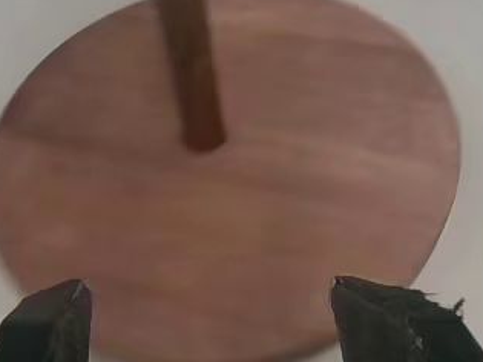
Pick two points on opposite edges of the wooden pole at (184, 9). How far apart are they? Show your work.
Real size ≈ 1.0 cm
Opposite edges: (159, 13), (205, 6)
Size in pixels = √((205 - 159)² + (13 - 6)²) = 47 px
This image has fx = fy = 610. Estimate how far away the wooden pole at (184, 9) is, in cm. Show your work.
Depth = focal length · real size / size in pixels = 610 · 1.0 / 47 = 13.0 cm
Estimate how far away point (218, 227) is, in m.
0.161
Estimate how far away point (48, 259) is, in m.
0.165
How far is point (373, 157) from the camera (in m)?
0.165
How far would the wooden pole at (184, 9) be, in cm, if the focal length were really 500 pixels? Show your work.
Depth = focal length · real size / size in pixels = 500 · 1.0 / 47 = 10.6 cm
